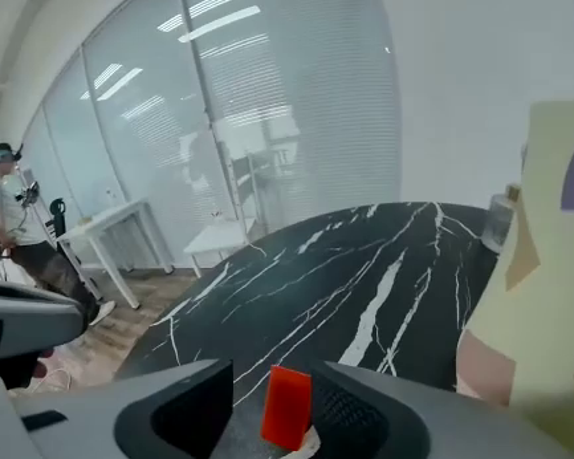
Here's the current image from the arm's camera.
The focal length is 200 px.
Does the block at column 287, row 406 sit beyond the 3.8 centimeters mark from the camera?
yep
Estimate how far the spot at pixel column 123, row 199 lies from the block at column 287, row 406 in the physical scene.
Somewhere around 207.8 centimeters.
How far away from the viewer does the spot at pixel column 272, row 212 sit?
139.7 centimeters.
